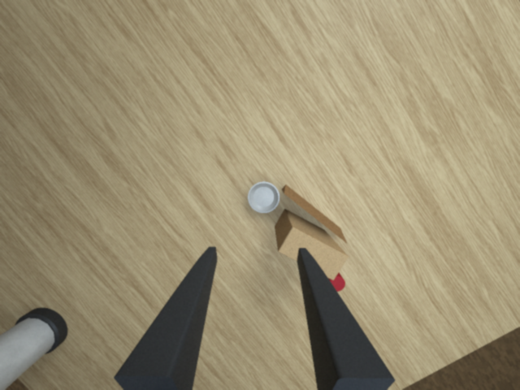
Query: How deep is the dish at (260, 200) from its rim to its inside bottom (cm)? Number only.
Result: 0.7
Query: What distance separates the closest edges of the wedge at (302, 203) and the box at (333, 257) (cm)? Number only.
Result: 0.8
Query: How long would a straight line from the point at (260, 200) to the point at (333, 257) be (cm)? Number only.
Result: 15.3
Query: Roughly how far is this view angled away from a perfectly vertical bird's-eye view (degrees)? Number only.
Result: 9
